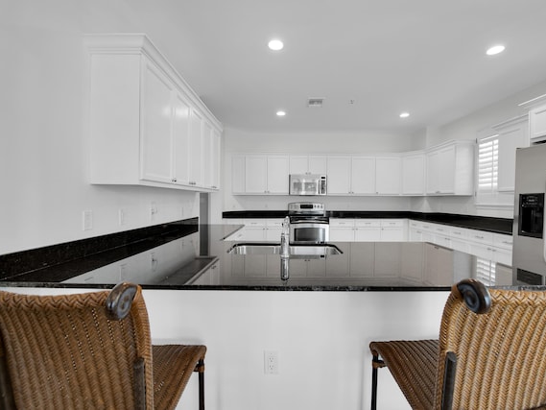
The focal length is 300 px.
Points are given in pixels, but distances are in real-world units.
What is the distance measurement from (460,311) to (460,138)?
5.02 m

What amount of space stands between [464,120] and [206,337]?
5080 mm

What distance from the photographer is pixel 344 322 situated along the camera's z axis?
1357 millimetres

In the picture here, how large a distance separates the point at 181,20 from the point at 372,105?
9.32ft

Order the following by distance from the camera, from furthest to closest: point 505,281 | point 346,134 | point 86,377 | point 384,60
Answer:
point 346,134 → point 384,60 → point 505,281 → point 86,377

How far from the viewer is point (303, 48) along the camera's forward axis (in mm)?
2697

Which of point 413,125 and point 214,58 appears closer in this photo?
point 214,58

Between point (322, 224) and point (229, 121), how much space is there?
8.02 feet

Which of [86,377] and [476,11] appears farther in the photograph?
[476,11]

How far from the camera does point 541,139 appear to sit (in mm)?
2651

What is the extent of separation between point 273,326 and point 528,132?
11.2ft

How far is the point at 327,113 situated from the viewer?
183 inches

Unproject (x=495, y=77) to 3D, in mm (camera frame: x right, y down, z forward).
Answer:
(2462, -1409, 3182)

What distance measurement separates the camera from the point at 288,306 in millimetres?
1356

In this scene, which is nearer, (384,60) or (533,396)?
(533,396)

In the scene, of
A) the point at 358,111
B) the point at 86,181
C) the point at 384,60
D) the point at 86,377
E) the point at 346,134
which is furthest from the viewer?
the point at 346,134

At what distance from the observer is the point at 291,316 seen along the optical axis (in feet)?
4.45

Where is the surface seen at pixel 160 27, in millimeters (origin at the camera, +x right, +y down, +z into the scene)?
(-902, -1431, 2426)

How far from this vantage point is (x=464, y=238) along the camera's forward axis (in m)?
3.80

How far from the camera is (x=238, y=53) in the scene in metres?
2.81

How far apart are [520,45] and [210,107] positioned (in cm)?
363

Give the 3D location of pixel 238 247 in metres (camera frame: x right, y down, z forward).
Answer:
(-0.27, 0.33, 2.33)

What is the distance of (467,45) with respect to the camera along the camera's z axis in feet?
8.37
